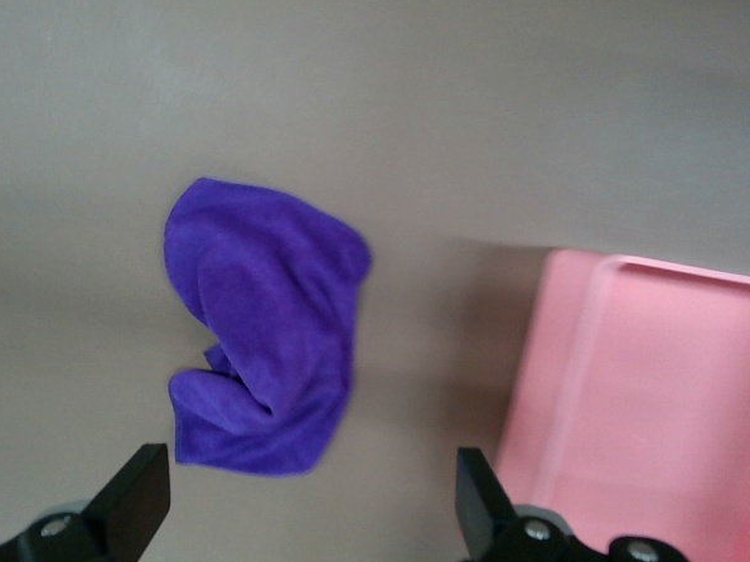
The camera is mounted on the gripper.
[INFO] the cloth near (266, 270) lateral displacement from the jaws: Left: 4.9 centimetres.
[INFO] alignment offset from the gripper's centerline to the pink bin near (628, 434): Right: 24.8 centimetres, then down: 9.9 centimetres.
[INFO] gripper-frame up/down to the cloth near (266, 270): Up: 4.3 centimetres.
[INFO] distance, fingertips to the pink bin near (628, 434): 35.3 centimetres.
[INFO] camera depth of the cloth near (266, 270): 36.5 centimetres.
